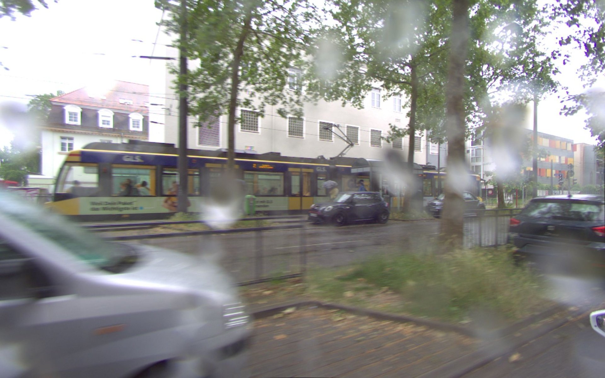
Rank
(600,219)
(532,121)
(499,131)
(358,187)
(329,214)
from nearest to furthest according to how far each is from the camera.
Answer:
(600,219) < (329,214) < (358,187) < (499,131) < (532,121)

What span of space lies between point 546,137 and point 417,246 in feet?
235

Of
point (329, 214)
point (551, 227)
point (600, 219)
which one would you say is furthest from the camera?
point (329, 214)

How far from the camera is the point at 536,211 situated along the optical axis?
548 centimetres

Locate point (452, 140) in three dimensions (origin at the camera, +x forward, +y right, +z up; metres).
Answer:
(4.95, 2.36, 0.78)

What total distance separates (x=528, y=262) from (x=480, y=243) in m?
1.44

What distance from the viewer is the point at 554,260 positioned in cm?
527

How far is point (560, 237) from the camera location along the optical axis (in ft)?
17.2

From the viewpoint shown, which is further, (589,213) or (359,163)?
(359,163)

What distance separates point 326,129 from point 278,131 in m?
4.76

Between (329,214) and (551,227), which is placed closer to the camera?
(551,227)

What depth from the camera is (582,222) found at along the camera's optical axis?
5.02m

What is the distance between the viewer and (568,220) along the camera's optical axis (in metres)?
5.14

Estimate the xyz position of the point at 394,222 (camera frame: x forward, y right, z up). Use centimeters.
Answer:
(1381, 397, -133)

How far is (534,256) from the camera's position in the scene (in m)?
5.45

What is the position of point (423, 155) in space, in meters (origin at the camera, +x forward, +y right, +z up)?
(34.02, 12.99, 3.77)

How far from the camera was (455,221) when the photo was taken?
16.0 ft

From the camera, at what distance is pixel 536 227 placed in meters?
5.47

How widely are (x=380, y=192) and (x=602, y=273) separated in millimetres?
13123

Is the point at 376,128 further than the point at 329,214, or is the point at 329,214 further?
the point at 376,128

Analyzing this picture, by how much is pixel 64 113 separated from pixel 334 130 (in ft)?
121

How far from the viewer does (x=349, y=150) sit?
1123 inches

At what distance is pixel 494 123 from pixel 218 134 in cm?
1900
